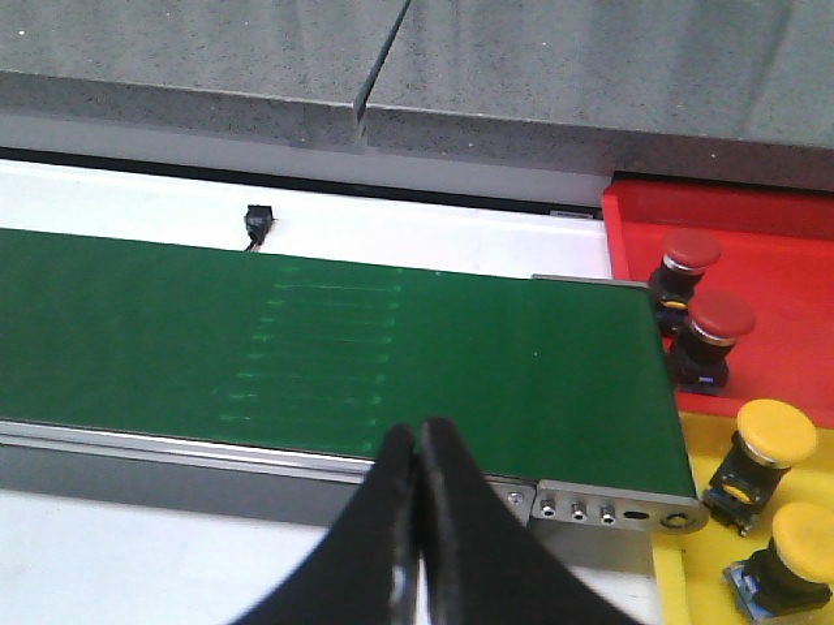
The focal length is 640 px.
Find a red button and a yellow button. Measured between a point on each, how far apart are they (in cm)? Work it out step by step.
Red button: pixel (719, 313), depth ~ 38.2 cm
Yellow button: pixel (803, 526), depth ~ 28.8 cm
Gap across the image ~ 9.3 cm
Depth gap = 38.2 - 28.8 = 9.4 cm
Total distance = sqrt(gap across the image**2 + depth gap**2) = sqrt(9.3**2 + 9.4**2) = 13.2 cm
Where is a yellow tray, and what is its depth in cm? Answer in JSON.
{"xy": [696, 595], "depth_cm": 33.8}
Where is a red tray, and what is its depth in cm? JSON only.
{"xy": [774, 235], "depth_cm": 56.5}
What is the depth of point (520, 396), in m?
0.347
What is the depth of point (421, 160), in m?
0.572
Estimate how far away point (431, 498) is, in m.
0.087
